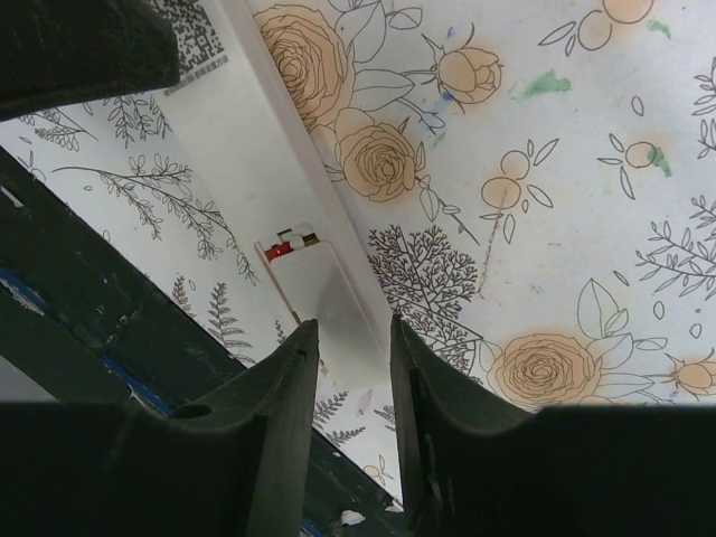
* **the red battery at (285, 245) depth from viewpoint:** 15 cm
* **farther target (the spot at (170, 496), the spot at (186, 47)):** the spot at (186, 47)
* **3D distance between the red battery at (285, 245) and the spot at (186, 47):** 7 cm
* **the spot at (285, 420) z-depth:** 8 cm
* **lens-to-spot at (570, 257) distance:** 15 cm
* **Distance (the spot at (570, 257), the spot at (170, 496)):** 15 cm
